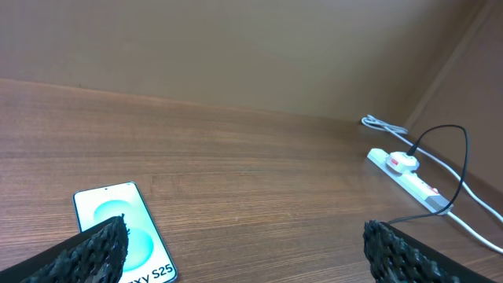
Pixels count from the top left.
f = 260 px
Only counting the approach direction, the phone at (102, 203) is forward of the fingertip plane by 157 mm.
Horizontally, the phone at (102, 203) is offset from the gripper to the left.
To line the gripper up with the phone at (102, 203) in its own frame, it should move 170 mm left and 117 mm down.
